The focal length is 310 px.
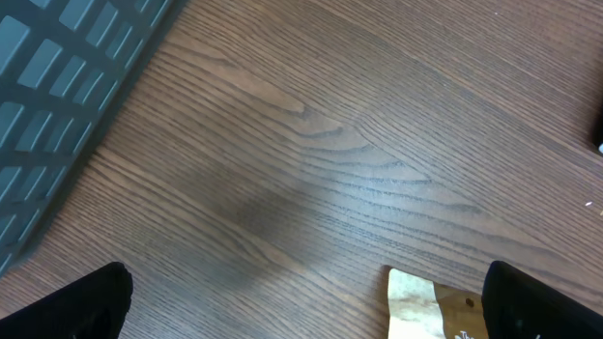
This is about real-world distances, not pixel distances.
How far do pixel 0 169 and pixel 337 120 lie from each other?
0.777ft

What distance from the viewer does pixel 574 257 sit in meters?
0.29

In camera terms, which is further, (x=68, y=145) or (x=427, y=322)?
(x=427, y=322)

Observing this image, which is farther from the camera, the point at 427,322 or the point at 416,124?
the point at 416,124

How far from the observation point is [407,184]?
290 millimetres

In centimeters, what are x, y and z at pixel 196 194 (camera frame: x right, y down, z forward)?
(-9.4, 2.3, 28.1)

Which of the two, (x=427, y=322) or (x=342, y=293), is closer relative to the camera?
(x=427, y=322)

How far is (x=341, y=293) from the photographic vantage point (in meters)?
0.28

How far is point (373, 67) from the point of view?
0.29 meters

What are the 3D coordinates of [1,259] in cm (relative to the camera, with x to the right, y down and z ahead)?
(-21.1, 6.3, 21.8)

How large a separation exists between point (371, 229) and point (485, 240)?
0.356ft

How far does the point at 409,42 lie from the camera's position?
0.30 metres

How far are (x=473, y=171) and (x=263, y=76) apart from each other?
21.5cm

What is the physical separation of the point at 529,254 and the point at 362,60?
0.24 meters

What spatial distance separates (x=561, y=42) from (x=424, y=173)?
0.19 metres

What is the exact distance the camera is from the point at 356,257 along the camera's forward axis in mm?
285

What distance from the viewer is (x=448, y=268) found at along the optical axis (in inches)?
11.34

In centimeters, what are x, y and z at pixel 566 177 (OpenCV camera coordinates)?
(25.4, 0.7, 29.8)

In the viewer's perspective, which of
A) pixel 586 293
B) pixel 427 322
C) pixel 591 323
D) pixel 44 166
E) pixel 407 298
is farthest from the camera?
pixel 586 293

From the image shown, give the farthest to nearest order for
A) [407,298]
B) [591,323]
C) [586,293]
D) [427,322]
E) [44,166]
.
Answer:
[586,293] > [407,298] > [427,322] > [44,166] > [591,323]

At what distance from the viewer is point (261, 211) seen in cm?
28.3

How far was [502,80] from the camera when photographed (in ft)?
0.98

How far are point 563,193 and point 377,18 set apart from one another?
244mm
